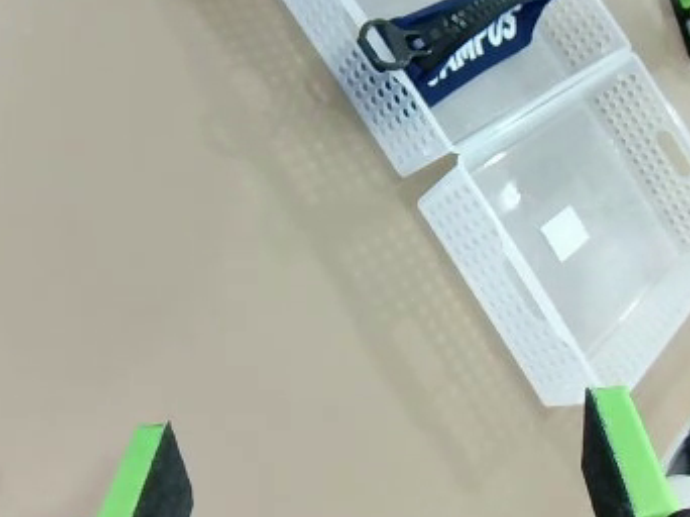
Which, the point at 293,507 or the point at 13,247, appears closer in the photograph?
the point at 13,247

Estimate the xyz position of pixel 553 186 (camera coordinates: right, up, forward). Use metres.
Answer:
(0.188, 0.063, 0.639)

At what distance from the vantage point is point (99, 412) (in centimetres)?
40.6

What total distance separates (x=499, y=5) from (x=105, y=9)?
30.9cm

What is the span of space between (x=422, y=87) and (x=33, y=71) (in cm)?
29.9

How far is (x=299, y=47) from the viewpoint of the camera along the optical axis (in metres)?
0.556

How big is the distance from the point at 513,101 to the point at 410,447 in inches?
13.15

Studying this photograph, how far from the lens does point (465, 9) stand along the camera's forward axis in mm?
536

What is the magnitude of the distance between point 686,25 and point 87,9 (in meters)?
0.740

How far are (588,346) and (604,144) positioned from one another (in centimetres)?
21.7

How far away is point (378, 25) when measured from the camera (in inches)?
19.46

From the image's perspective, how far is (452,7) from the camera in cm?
53.7

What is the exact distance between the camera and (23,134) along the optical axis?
0.431 metres

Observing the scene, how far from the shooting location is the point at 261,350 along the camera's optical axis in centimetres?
46.6

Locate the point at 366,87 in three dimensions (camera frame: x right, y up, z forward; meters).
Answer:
(0.016, 0.128, 0.540)

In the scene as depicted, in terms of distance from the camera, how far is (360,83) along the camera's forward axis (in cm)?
54.4

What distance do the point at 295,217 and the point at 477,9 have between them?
21.8 cm

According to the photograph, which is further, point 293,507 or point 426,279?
point 426,279

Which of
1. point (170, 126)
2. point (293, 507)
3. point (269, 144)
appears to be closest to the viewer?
point (293, 507)

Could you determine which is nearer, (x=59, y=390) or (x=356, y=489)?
(x=59, y=390)

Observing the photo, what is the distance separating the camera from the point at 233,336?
0.460 metres

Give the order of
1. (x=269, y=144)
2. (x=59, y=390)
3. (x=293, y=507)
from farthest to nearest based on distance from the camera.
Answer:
(x=269, y=144) → (x=293, y=507) → (x=59, y=390)

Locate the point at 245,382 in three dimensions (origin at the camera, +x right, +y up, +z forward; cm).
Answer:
(-6.3, -7.9, 45.5)
